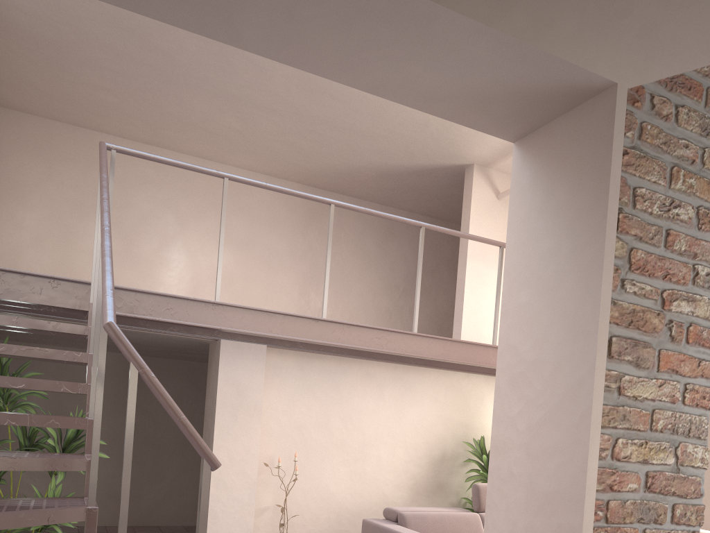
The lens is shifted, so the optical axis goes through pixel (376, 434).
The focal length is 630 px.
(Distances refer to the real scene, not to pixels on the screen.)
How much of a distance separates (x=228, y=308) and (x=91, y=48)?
2.48 metres

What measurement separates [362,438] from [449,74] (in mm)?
4708

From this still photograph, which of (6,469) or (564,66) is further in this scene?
(6,469)

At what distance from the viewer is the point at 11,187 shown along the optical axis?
627cm

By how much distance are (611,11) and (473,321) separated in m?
5.31

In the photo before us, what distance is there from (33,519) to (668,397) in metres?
2.30

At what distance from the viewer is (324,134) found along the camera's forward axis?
6.27 metres

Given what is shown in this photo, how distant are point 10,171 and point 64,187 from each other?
49cm

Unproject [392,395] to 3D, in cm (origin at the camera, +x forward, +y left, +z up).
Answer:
(625, -16, 38)

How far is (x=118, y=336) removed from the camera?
7.96 ft

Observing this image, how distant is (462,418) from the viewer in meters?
6.64

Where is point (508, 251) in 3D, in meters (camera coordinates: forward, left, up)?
(1.83, -0.39, 0.53)

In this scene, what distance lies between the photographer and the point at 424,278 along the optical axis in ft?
27.7

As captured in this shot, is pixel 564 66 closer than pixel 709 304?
Yes

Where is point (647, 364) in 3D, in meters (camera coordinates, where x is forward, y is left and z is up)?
(1.59, -0.69, 0.18)

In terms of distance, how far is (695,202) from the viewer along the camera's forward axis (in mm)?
1654

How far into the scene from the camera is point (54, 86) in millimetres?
5726

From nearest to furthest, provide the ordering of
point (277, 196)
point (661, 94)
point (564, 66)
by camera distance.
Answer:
point (564, 66) < point (661, 94) < point (277, 196)

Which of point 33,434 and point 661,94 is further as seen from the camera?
point 33,434

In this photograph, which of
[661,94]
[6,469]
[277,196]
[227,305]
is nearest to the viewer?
[661,94]

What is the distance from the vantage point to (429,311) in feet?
27.9

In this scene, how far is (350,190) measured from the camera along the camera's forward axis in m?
7.71

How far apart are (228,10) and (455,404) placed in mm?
5408
